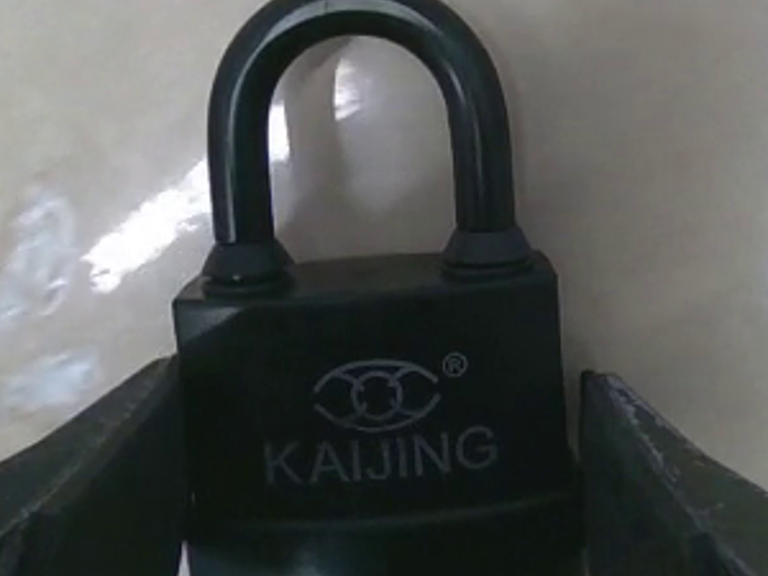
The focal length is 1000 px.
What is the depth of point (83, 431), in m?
0.110
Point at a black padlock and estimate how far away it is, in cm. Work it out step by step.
Pixel: (385, 474)
Endpoints: (174, 316), (557, 289)
Apparent size = sqrt((557 - 174)^2 + (316 - 289)^2) = 384 px
Real size ≈ 5.1 cm
Depth = focal length * real size / apparent size = 1000 * 5.1 / 384 = 13.3 cm
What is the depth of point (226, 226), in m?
0.138
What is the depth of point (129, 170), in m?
0.160
